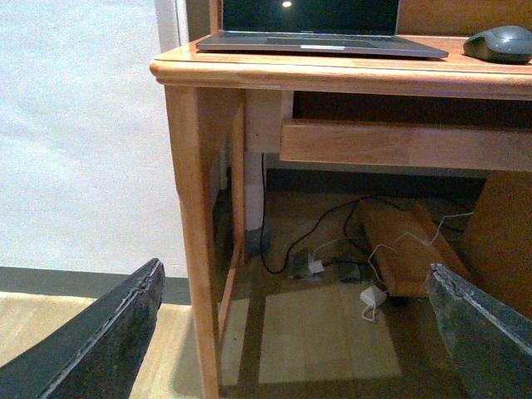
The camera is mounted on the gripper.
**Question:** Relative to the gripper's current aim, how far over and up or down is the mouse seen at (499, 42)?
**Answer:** 26.6 centimeters right and 4.1 centimeters up

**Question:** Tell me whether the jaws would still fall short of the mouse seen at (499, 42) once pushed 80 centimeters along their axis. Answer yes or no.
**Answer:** No

